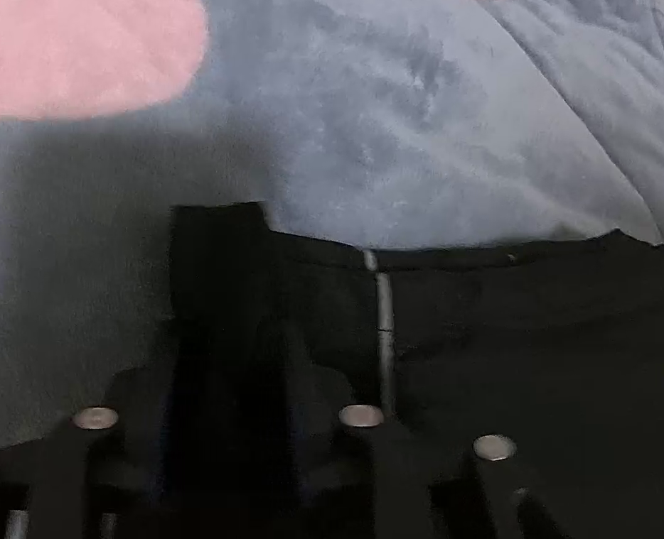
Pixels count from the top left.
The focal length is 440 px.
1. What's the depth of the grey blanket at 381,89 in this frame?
158 mm
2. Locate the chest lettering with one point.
no chest lettering in this image
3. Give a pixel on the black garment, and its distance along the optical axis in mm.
560,411, 148 mm
